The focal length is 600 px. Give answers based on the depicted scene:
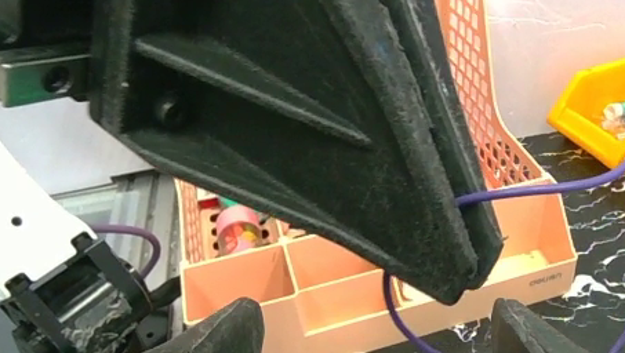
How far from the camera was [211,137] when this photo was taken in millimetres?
138

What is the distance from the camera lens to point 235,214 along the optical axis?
1.982 feet

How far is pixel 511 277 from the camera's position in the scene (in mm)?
486

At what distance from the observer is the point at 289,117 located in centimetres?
12.5

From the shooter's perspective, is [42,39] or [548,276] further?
[548,276]

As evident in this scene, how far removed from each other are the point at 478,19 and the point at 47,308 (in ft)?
1.479

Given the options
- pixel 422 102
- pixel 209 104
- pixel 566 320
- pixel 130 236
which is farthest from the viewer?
pixel 130 236

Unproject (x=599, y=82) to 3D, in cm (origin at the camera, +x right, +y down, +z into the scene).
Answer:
(34.3, -11.5, 68.7)

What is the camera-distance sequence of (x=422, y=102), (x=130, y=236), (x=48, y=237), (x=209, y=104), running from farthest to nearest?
(x=130, y=236), (x=48, y=237), (x=209, y=104), (x=422, y=102)

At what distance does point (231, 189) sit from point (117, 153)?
0.652m

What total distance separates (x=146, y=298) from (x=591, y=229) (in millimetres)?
425

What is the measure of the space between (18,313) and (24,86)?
1.086 ft

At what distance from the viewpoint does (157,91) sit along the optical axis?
13.2 cm

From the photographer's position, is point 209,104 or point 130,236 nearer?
point 209,104

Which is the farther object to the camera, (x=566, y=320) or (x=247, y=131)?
(x=566, y=320)

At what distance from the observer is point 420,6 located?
0.119 m

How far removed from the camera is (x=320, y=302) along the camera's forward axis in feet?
1.591

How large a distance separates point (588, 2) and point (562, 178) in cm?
21.7

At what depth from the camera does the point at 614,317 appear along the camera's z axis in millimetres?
481

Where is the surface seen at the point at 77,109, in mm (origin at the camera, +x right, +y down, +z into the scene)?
(-253, -71, 712)

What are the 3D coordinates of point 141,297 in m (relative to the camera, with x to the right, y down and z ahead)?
(-0.119, 0.086, 0.437)

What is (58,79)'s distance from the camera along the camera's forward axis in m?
0.129

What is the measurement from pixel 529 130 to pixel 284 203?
2.219 ft
